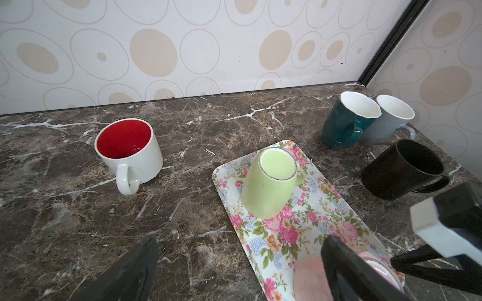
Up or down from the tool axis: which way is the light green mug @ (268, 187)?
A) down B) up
A)
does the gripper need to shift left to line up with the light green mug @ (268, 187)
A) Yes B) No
B)
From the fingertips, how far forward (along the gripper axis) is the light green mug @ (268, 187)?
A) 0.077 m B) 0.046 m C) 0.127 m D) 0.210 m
C)
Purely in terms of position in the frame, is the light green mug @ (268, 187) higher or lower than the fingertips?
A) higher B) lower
A)
